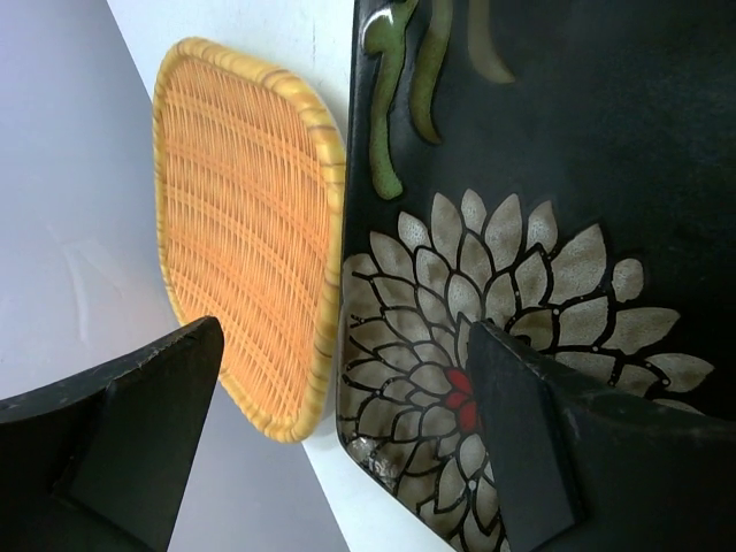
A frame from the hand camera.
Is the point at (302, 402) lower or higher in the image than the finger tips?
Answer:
lower
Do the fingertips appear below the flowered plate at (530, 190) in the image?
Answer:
yes
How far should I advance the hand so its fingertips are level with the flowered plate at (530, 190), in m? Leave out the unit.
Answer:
0.017
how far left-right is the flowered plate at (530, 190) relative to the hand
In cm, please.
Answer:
5.3 right
